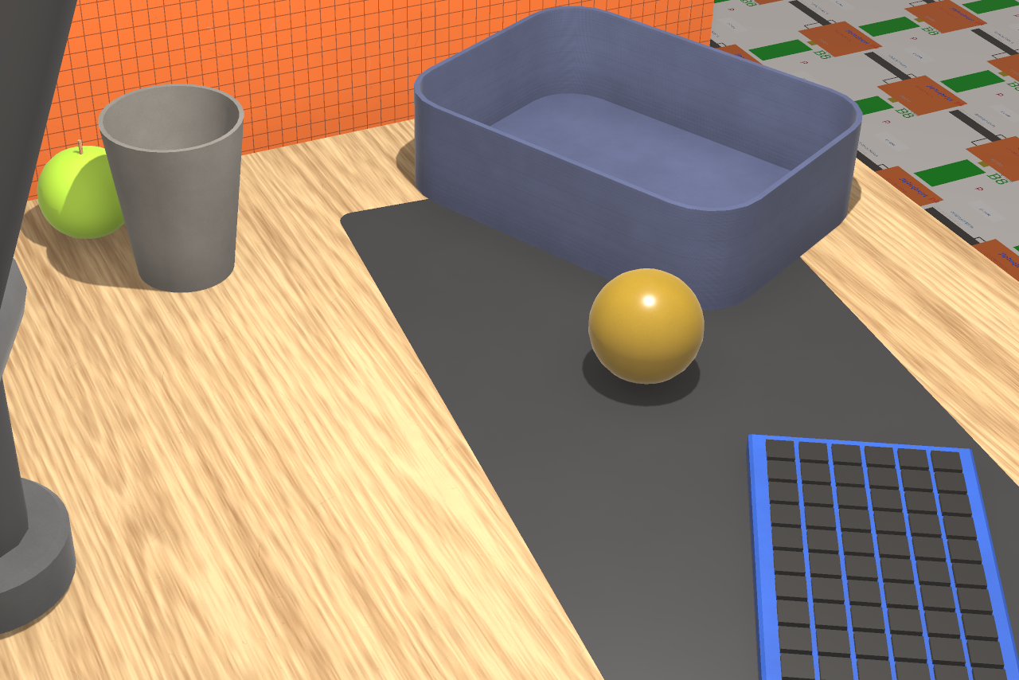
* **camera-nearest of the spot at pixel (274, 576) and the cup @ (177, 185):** The spot at pixel (274, 576).
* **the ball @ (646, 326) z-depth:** 1.022 meters.
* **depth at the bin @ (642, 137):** 1.319 meters.
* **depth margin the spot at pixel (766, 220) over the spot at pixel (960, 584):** 0.218 meters.
